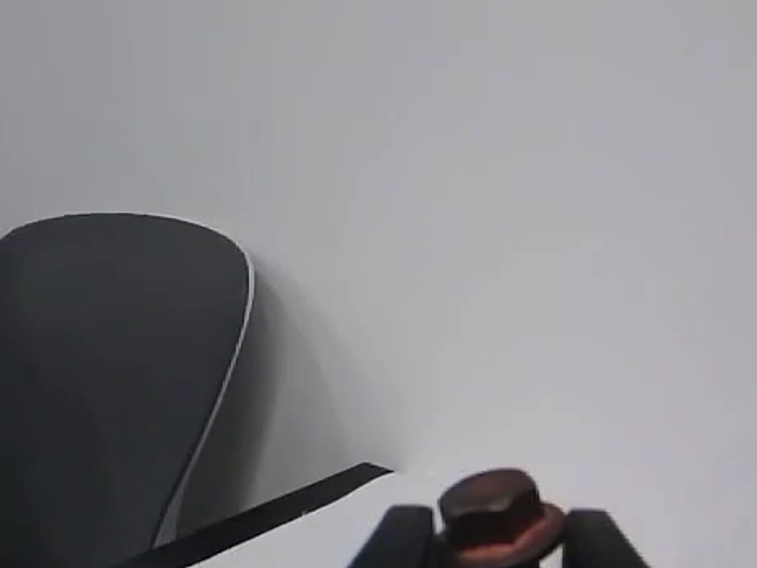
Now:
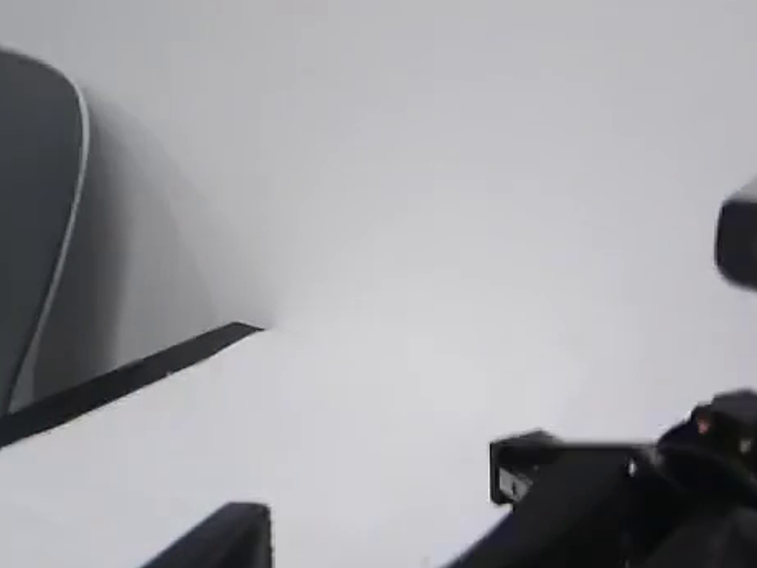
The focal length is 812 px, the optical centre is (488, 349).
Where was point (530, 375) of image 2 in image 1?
[650, 537]
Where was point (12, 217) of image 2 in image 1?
[179, 365]
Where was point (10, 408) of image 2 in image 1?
[155, 543]
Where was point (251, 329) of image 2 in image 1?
[381, 470]
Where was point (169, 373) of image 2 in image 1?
[304, 513]
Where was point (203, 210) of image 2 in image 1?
[344, 362]
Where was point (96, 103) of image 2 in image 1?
[261, 267]
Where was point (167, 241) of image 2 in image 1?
[309, 390]
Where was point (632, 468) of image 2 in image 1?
moved
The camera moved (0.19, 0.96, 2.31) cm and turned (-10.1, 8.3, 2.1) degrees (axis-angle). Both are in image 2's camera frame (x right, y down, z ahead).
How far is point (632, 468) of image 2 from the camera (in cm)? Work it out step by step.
Match in image 1: it moved, so can't triangulate
Estimated depth ≈ 18.2 cm
